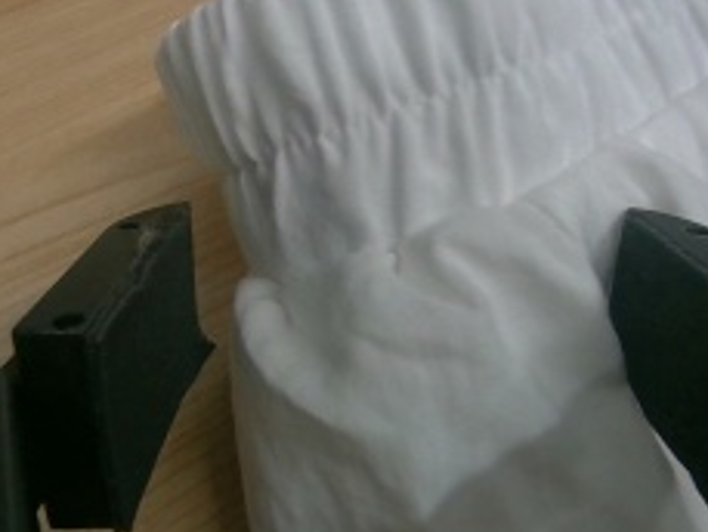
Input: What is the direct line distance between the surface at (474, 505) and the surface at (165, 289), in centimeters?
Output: 4.7 cm
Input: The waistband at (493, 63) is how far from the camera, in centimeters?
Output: 10.1 cm
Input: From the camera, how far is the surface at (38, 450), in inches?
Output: 2.8 in
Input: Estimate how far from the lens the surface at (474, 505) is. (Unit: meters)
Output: 0.085 m
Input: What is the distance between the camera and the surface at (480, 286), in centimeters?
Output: 9.2 cm
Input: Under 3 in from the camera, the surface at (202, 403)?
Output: no
